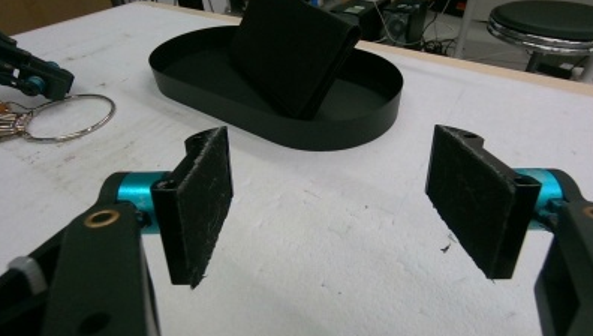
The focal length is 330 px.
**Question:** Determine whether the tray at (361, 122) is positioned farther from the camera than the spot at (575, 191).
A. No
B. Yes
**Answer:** B

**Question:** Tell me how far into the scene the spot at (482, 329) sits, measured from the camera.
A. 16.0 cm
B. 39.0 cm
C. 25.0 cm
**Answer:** A

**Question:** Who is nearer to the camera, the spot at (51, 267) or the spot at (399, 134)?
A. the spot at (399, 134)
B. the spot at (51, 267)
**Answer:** B

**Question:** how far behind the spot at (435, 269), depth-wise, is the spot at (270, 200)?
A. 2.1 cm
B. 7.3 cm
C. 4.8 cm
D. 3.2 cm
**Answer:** C

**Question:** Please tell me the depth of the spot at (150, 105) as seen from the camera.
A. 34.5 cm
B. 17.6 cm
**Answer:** A

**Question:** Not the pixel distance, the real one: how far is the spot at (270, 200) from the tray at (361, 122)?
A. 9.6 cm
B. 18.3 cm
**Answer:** A

